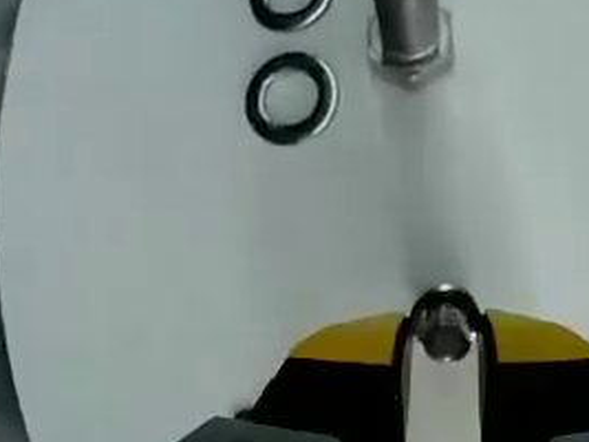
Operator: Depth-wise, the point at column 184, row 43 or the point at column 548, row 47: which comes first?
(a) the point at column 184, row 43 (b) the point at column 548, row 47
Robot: (b) the point at column 548, row 47
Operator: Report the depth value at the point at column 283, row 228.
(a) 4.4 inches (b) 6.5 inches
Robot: (b) 6.5 inches
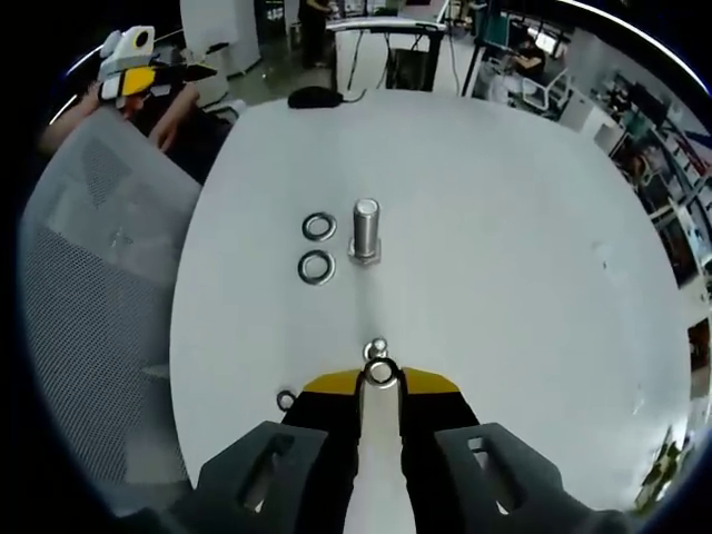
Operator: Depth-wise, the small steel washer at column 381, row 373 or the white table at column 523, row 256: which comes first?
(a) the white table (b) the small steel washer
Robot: (b) the small steel washer
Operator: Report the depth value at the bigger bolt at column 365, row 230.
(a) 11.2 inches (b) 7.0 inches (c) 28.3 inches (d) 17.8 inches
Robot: (b) 7.0 inches
